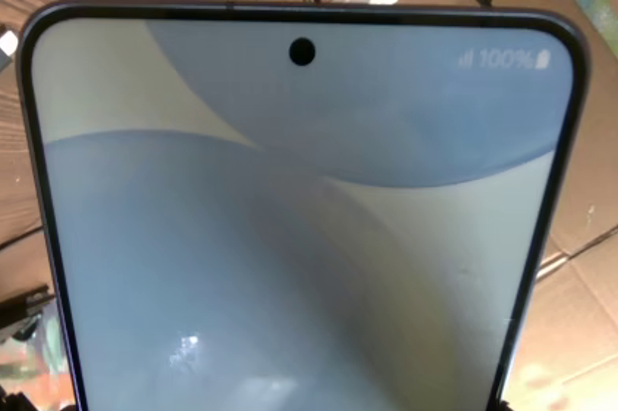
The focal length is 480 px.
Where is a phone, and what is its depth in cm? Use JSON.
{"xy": [299, 294], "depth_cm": 7.4}
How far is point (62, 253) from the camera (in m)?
0.072
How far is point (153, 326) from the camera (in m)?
0.077
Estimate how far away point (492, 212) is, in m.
0.068
